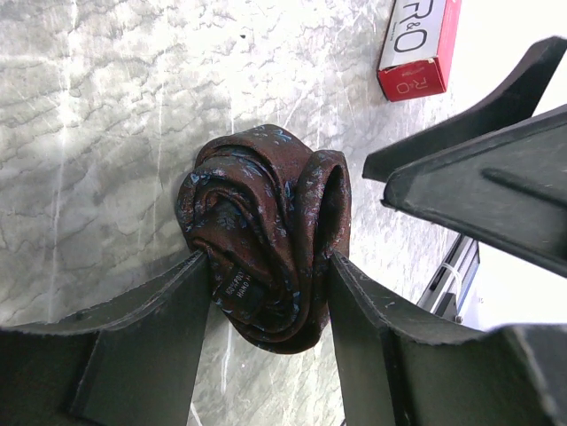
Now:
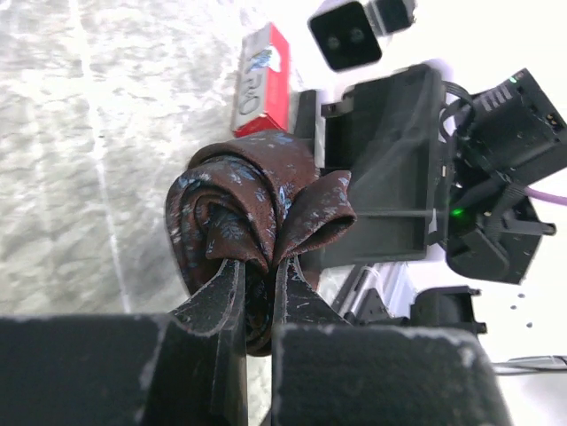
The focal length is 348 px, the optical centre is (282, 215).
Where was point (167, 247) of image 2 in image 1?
hidden
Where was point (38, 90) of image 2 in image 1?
out of view
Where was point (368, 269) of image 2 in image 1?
[449, 268]
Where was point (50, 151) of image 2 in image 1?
[179, 41]
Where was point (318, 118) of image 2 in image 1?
moved
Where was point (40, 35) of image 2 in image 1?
out of view
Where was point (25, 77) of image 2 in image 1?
out of view
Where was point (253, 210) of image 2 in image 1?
moved
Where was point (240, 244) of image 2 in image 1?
moved
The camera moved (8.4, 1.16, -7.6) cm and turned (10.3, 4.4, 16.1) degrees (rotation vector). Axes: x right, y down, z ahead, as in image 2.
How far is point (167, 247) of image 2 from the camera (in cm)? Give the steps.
In image 1: hidden, so can't triangulate
Estimated depth ≈ 27.8 cm
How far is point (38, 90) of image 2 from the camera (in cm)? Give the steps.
In image 1: out of view, so can't triangulate
Estimated depth ≈ 23.7 cm
